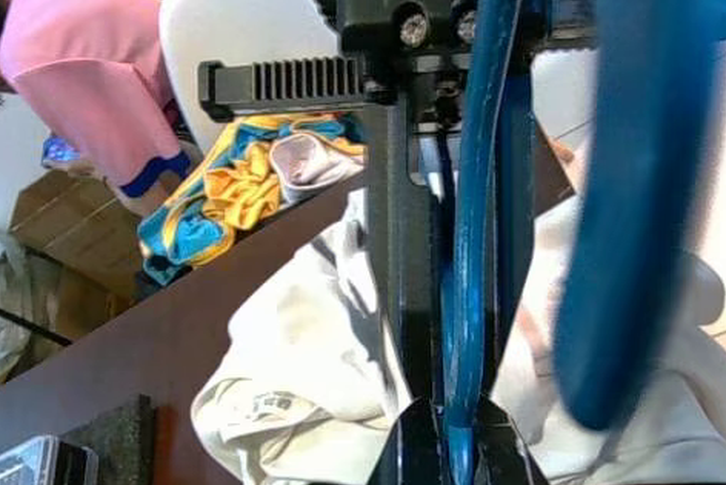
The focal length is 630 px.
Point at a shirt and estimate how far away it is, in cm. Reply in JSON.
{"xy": [80, 54], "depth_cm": 88.3}
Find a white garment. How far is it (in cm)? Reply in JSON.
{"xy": [299, 405], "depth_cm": 33.9}
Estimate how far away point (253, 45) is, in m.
0.843
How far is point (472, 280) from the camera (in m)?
0.088
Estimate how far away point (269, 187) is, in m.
0.763
